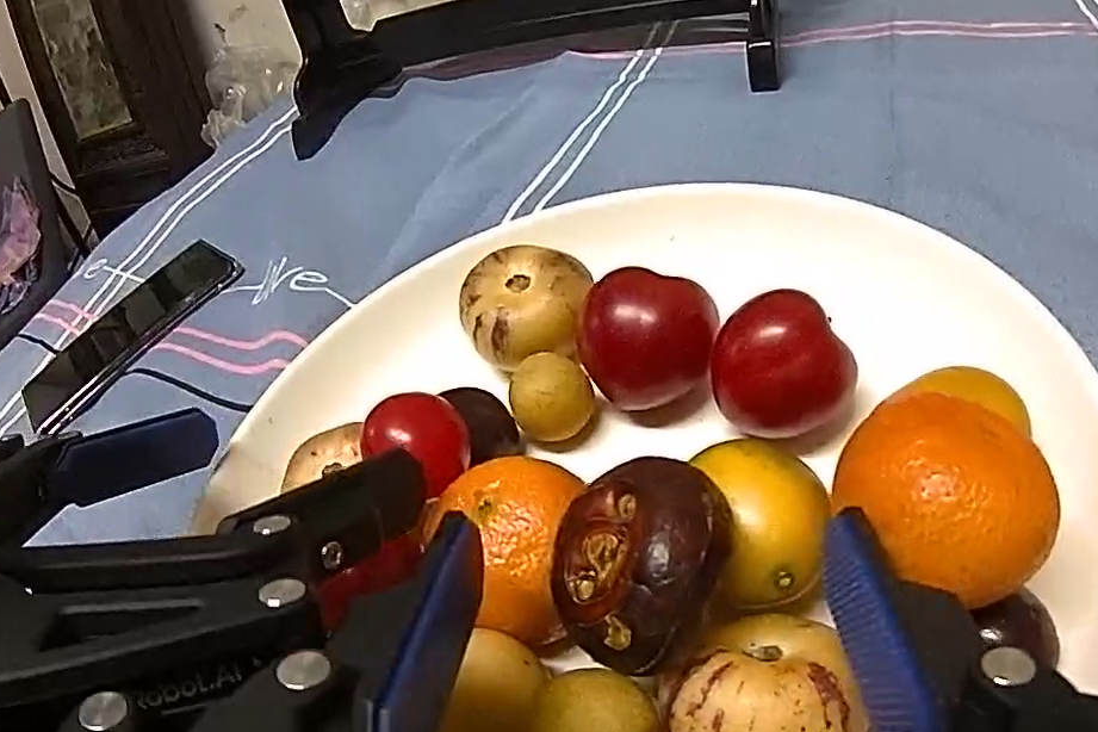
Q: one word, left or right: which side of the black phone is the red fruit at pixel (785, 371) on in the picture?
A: right
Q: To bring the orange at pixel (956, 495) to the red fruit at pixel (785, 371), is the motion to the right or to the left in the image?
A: left
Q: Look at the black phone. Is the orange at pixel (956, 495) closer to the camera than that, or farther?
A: closer
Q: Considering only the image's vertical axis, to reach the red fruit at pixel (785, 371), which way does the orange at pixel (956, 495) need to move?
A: up
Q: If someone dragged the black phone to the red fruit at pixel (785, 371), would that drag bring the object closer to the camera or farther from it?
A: closer
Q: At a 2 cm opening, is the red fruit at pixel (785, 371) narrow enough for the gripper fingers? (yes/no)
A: no
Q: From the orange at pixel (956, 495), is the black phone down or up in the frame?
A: up
